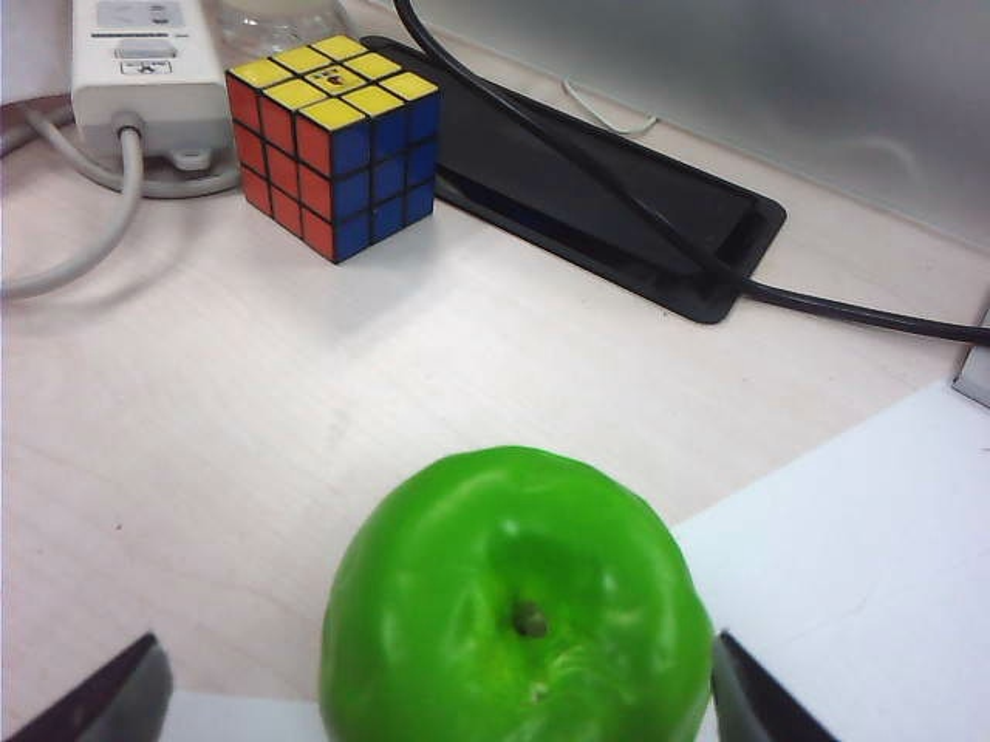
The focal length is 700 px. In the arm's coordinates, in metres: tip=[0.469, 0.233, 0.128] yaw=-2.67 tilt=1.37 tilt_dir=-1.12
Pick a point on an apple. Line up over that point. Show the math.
Apple: pixel (520, 619)
Where the gripper would land: (427, 713)
Offset right in the picture: about 0.014 m
Offset up in the picture: about 0.016 m
Picture right, in the arm's axes = (cos(yaw), sin(yaw)) = (cos(-2.67), sin(-2.67)) = (-0.891, -0.454)
Picture up, in the arm's axes = (-sin(yaw), cos(yaw)) = (0.454, -0.891)
Move = offset right * picture right + offset up * picture up = 0.014 * (-0.891, -0.454) + 0.016 * (0.454, -0.891) = (-0.005, -0.021) m
Goal = tip + move = (0.469, 0.233) + (-0.005, -0.021) = (0.464, 0.212) m
Distance to move = sqrt((-0.005)^2 + (-0.021)^2) = 0.022 m
Lined up already (within 0.02 m)? 0.022 >= 0.02, so no
